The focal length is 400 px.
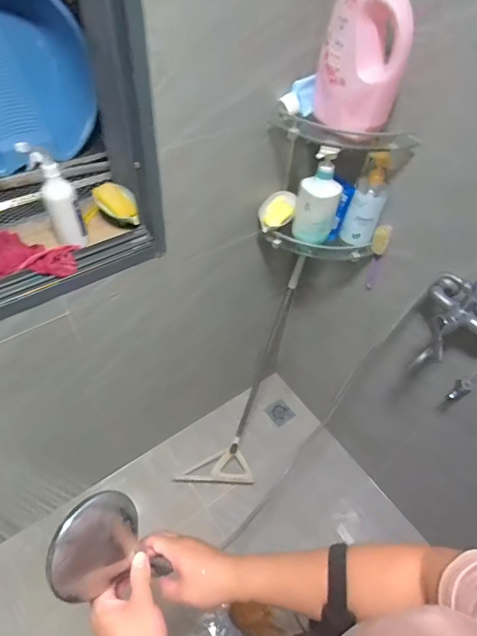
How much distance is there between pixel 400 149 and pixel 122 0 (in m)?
0.63

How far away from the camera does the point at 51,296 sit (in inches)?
33.77

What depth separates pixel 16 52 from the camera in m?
1.08

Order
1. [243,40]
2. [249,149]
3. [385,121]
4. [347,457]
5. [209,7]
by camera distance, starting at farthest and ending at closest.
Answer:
[347,457]
[249,149]
[385,121]
[243,40]
[209,7]

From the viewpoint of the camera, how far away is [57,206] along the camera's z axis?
0.84 m

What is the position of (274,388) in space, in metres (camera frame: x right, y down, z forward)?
(0.170, 0.330, 1.873)

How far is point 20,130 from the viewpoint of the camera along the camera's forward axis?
113.6 cm

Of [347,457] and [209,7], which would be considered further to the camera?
[347,457]

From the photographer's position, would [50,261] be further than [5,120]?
No

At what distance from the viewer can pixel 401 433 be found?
50.60 inches

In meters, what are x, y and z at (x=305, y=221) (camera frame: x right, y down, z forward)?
(0.164, -0.237, 0.982)

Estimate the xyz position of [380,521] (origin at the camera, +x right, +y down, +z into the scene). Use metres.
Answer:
(0.592, 0.845, 1.666)

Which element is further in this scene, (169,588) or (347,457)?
(347,457)

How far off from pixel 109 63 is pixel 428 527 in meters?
1.68

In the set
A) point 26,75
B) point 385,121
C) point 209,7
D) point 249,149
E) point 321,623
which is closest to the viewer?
point 321,623

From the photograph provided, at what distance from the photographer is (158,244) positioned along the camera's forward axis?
2.967 ft

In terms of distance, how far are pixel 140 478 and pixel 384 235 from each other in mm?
1237

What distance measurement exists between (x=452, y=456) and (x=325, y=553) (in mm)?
882

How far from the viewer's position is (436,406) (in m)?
1.12

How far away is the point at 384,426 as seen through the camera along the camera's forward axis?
4.364ft

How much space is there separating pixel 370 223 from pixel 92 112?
0.85 m

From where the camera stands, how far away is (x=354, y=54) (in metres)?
0.71

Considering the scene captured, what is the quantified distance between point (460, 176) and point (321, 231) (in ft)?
1.04
